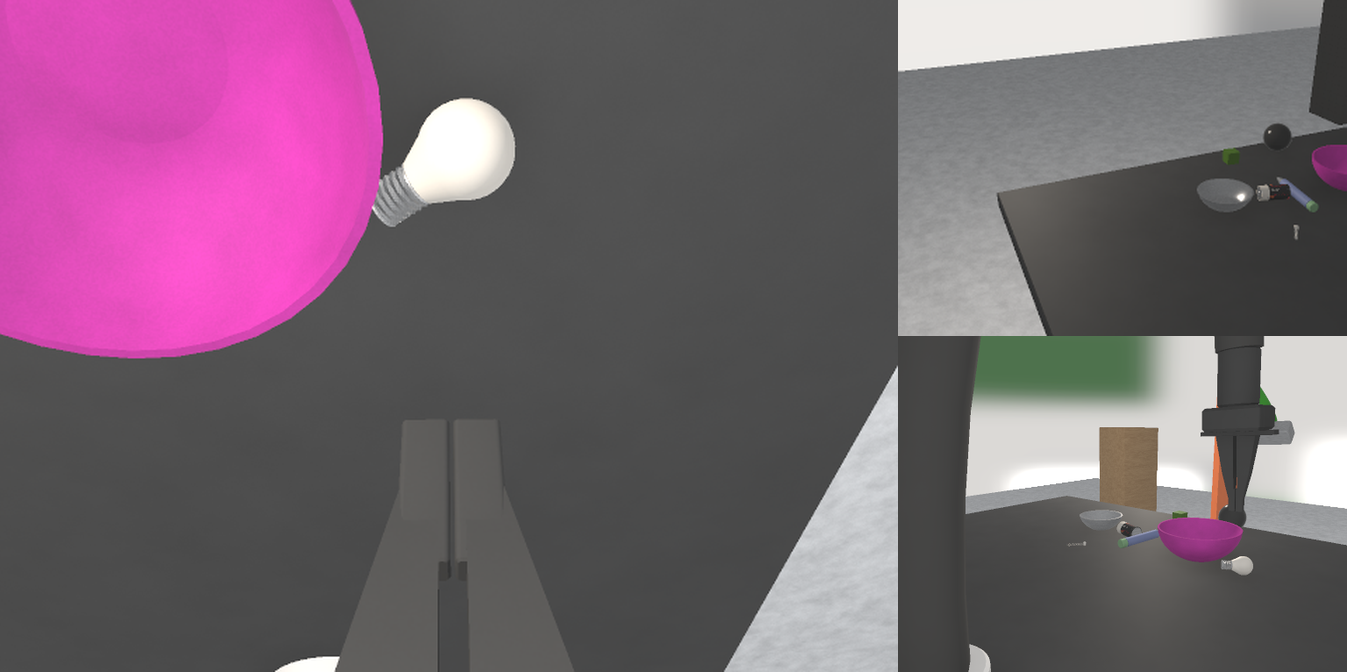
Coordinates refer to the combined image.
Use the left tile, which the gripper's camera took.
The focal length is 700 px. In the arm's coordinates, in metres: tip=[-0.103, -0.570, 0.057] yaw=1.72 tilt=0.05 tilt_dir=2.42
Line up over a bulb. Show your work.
Bulb: at (449, 160)
Going straight down, the gripper lands at: (436, 187)
Gap right in the picture ≈ 0.003 m
Gap up in the picture ≈ 0.024 m
Picture right, in the arm's axes = (cos(yaw), sin(yaw)) = (cos(1.72), sin(1.72)) = (-0.149, 0.989)
Picture up, in the arm's axes = (-sin(yaw), cos(yaw)) = (-0.989, -0.149)
Move = gap right * picture right + gap up * picture up = 0.003 * (-0.149, 0.989) + 0.024 * (-0.989, -0.149) = (-0.024, -0.001) m
New position = tip + move = (-0.103, -0.570) + (-0.024, -0.001) = (-0.127, -0.571) m
Length of the move = sqrt((-0.024)^2 + (-0.001)^2) = 0.024 m
Lined up already (within 0.02 m)? 0.024 >= 0.02, so no
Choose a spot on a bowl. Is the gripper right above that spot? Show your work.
Bowl: at (178, 168)
Going straight down, the gripper lands at: (436, 187)
Gap right in the picture ≈ -0.075 m
Gap up in the picture ≈ 0.012 m
Picture right, in the arm's axes = (cos(yaw), sin(yaw)) = (cos(1.72), sin(1.72)) = (-0.149, 0.989)
Picture up, in the arm's axes = (-sin(yaw), cos(yaw)) = (-0.989, -0.149)
Move = gap right * picture right + gap up * picture up = -0.075 * (-0.149, 0.989) + 0.012 * (-0.989, -0.149) = (-0.001, -0.076) m
New position = tip + move = (-0.103, -0.570) + (-0.001, -0.076) = (-0.104, -0.646) m
Length of the move = sqrt((-0.001)^2 + (-0.076)^2) = 0.076 m
Lined up (within 0.02 m)? 0.076 >= 0.02, so no
